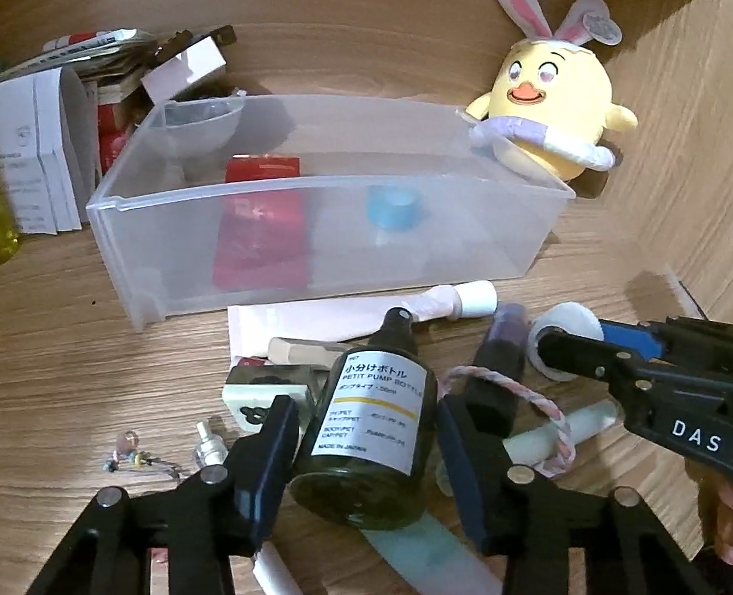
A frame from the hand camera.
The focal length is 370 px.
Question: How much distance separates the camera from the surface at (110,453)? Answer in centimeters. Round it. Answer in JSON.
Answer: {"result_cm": 12}

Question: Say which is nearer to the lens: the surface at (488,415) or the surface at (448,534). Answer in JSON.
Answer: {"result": "surface at (448,534)"}

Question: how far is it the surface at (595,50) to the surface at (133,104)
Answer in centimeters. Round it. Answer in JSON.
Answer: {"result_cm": 53}

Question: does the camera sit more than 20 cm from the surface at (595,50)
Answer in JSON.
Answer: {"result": true}

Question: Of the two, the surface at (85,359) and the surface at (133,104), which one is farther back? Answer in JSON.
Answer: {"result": "surface at (133,104)"}

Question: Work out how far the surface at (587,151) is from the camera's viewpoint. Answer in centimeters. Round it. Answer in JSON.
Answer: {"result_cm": 29}

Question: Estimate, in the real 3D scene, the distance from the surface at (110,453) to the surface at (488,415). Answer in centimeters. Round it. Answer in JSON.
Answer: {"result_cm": 16}

